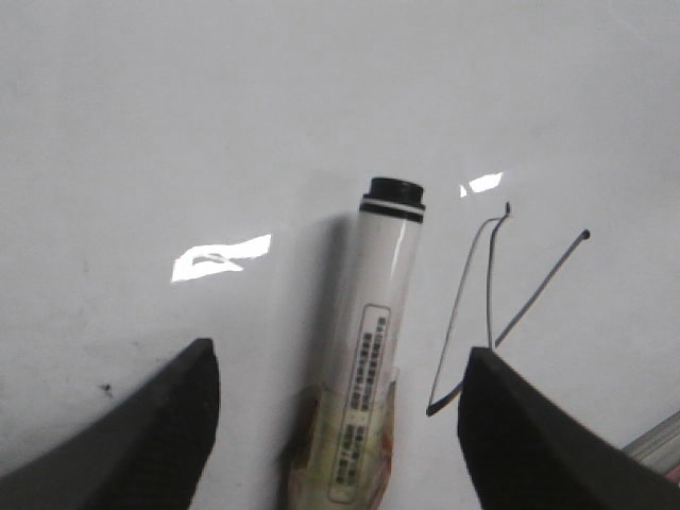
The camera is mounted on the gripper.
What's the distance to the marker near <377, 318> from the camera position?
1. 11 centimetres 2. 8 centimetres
1. 11 centimetres
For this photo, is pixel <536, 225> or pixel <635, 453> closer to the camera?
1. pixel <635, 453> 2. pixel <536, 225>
2. pixel <536, 225>
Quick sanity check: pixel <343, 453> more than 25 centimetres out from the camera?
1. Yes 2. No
2. No
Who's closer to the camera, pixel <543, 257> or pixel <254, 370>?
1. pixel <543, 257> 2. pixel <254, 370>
2. pixel <254, 370>
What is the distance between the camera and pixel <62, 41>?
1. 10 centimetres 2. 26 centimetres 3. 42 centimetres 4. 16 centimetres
1. 10 centimetres
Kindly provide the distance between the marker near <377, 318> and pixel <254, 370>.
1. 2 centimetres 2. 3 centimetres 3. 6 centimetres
2. 3 centimetres
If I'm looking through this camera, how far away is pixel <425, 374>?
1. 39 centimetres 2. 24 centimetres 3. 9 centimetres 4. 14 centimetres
4. 14 centimetres
